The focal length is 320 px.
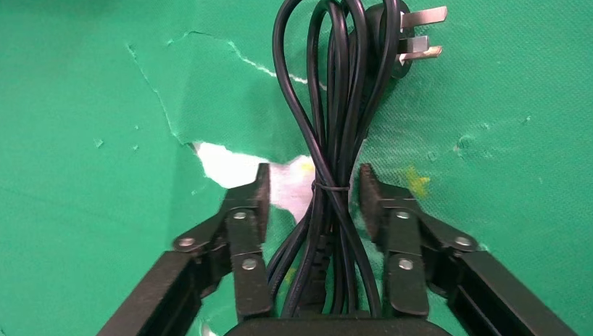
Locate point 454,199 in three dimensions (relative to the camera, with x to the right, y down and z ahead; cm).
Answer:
(8.6, 1.7, 17.0)

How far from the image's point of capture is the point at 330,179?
0.15 m

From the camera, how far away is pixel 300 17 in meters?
0.18

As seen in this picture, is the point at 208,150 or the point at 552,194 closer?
the point at 552,194

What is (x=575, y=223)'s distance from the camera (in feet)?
0.51

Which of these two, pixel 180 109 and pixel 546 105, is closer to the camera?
pixel 546 105

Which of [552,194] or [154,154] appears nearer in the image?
[552,194]

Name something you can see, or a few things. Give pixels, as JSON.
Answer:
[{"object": "power cord", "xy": [334, 136]}]

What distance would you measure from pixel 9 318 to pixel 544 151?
1.309ft

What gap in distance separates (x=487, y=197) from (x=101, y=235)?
25.7 cm

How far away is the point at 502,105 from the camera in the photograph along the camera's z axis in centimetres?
16.3

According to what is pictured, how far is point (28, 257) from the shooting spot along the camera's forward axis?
0.825ft

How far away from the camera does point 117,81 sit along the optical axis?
22.6 centimetres

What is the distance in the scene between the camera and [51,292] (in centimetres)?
24.6

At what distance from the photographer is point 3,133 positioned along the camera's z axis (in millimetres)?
256

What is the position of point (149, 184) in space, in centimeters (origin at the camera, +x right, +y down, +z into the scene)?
(-10.3, 1.2, 22.0)

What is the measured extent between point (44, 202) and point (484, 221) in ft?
1.01
